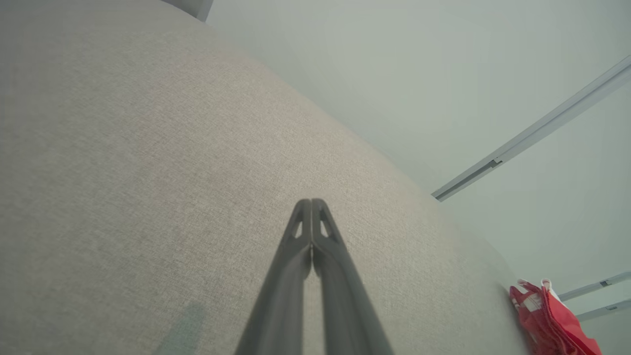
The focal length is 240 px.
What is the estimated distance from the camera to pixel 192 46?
322 millimetres

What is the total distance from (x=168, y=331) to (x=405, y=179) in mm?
459

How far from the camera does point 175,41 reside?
1.004 feet

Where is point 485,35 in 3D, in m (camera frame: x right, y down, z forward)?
(0.439, -0.398, 0.602)

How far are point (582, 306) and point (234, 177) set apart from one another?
1.66m

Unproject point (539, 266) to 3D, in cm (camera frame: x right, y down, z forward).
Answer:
(101.4, 35.3, 105.5)

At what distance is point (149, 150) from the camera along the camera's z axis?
194 mm

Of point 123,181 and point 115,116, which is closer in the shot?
point 123,181

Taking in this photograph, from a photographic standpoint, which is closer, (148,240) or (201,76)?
(148,240)

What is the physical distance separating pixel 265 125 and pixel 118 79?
151mm

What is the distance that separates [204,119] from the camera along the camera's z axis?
24.8 centimetres

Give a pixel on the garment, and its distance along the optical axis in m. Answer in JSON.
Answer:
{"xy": [546, 320], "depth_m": 0.375}

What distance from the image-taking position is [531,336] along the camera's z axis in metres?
0.40

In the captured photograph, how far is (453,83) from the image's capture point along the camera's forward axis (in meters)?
0.68

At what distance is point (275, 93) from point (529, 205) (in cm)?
103.3

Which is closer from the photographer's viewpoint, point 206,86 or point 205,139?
point 205,139

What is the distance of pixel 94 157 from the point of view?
0.17 meters

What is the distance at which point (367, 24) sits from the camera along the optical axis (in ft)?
2.05
